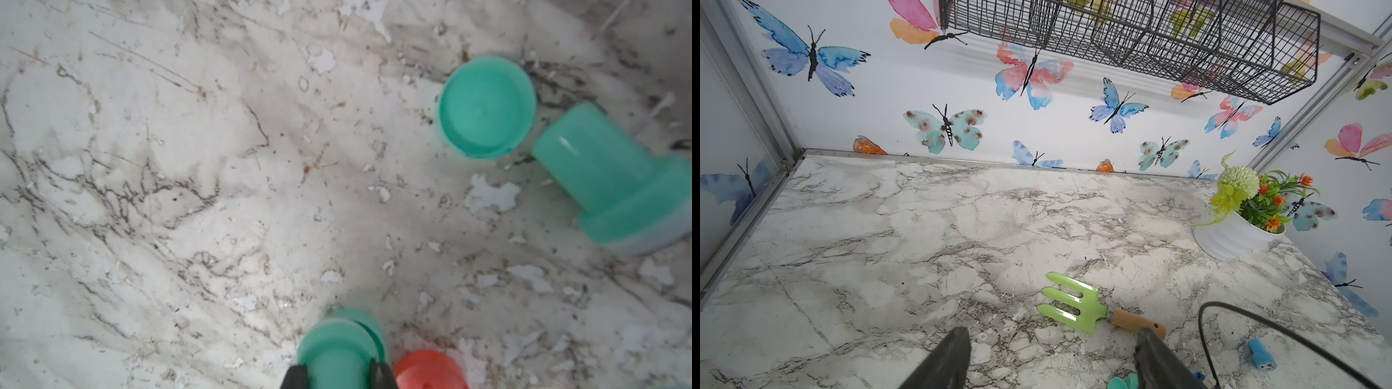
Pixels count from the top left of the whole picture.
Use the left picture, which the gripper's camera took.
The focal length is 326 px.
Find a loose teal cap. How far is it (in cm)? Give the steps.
Position in the image: (487, 106)
Edges: (453, 73), (521, 142)
Size in pixels = √((521 − 453)² + (142 − 73)²) = 97 px
Actual size ≈ 2.7 cm
Depth = focal length × actual size / size in pixels = 326 × 2.7 / 97 = 9.1 cm
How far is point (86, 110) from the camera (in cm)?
12.3
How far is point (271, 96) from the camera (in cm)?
11.1
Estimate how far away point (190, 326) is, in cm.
12.8
